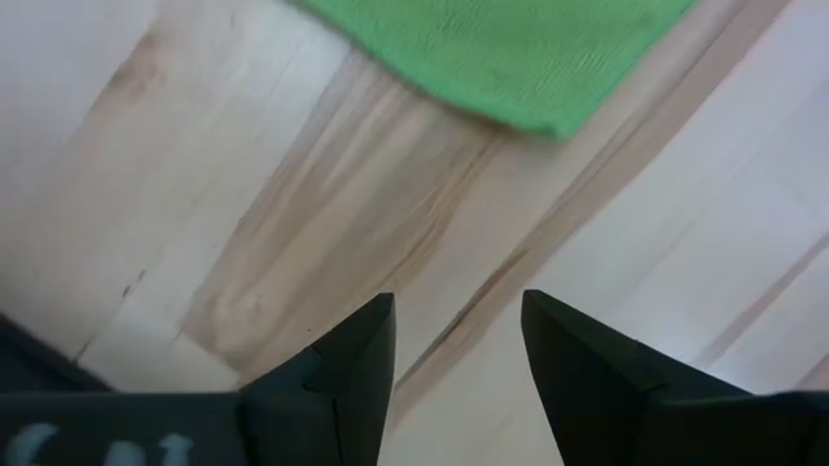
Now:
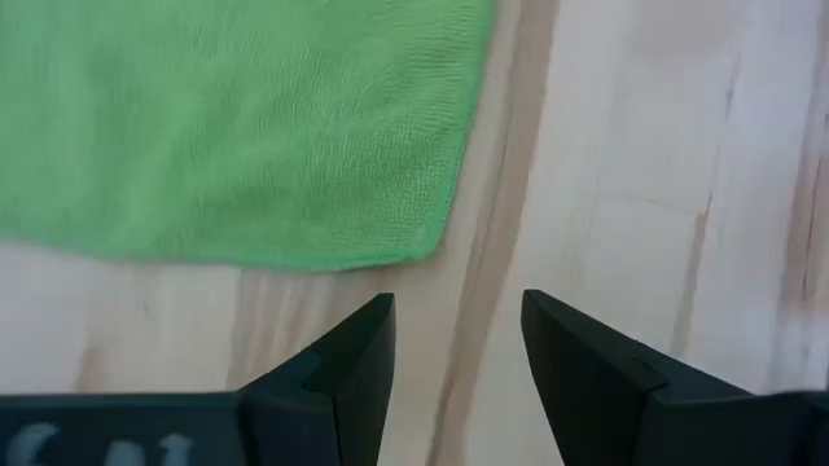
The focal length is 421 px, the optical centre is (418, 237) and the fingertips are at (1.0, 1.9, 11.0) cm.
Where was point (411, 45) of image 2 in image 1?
out of view
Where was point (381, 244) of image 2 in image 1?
[509, 103]
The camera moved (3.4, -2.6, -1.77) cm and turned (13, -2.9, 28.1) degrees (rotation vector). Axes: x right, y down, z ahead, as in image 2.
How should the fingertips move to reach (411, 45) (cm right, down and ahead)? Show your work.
Match in image 1: out of view, so can't triangulate
Depth by eye ≈ 16.7 cm
Right of the camera = (x - centre x) × depth / focal length = (411 - 418) × 16.7 / 421 = -0.3 cm
Down from the camera = (y - centre y) × depth / focal length = (45 - 237) × 16.7 / 421 = -7.6 cm
Offset = (right, down, depth) - fingertips = (-0.3, -7.6, 16.7) - (1.0, 1.9, 11.0) = (-1.3, -9.5, 5.7) cm
Between the fingers? no
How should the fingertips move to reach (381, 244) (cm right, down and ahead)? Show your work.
Match in image 1: (509, 103)
Lens distortion: small
With the camera's turn undone = (509, 103) rotated by (-13, 2.9, -28.1) degrees = (477, 168)
Parallax in x = 477 - 381 = 96 px
Pixels from centre = 477 - 418 = 59 px
Depth = (focal length × move right - pixels from centre × move ahead) / parallax = (421 × 3.4 - 59 × (-1.77)) / 96 = (1431.4 - (-104.43)) / 96 = 1535.83 / 96 = 16.0 cm
Right of the camera = (x - centre x) × depth / focal length = (381 - 418) × 16.0 / 421 = -1.4 cm
Down from the camera = (y - centre y) × depth / focal length = (244 - 237) × 16.0 / 421 = 0.3 cm
Offset = (right, down, depth) - fingertips = (-1.4, 0.3, 16.0) - (1.0, 1.9, 11.0) = (-2.4, -1.6, 5.0) cm
Between the fingers? no
